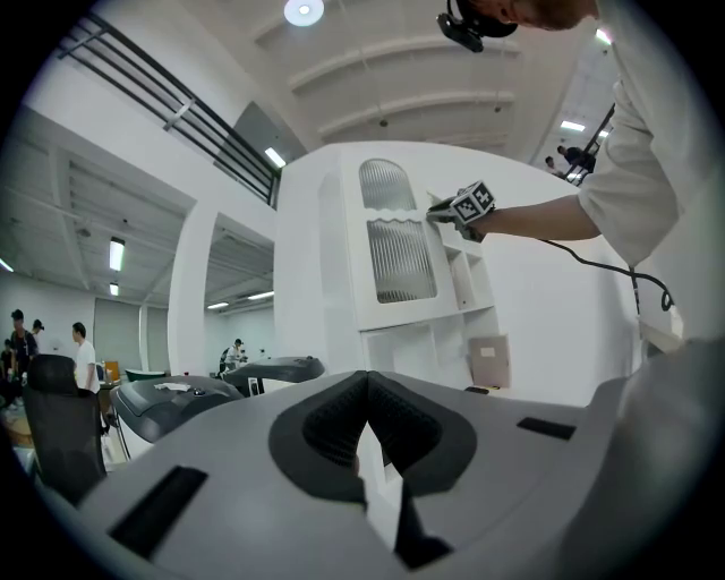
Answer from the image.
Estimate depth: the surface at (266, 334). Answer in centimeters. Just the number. 509
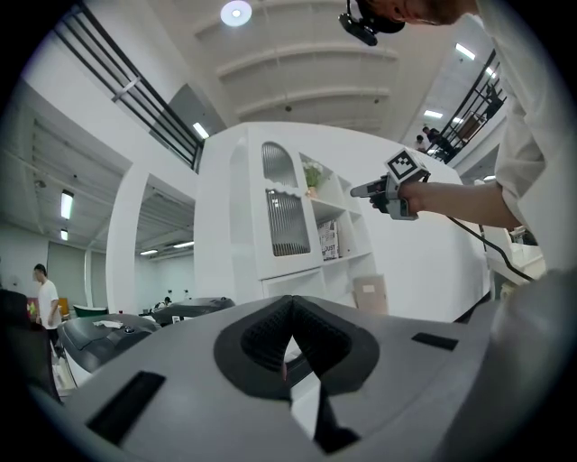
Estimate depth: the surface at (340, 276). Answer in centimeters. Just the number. 117
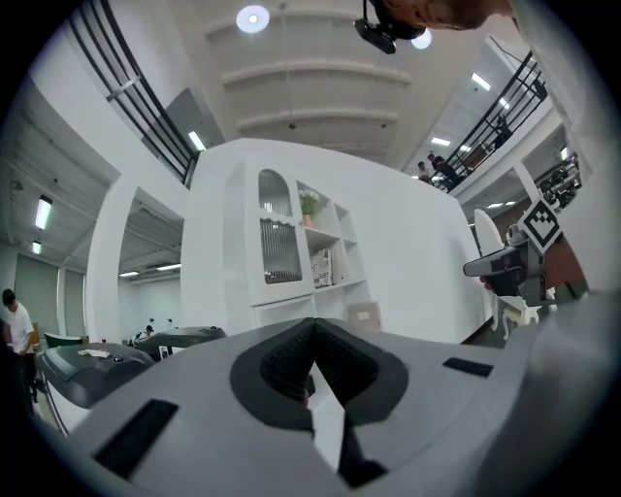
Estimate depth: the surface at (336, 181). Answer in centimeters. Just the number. 166
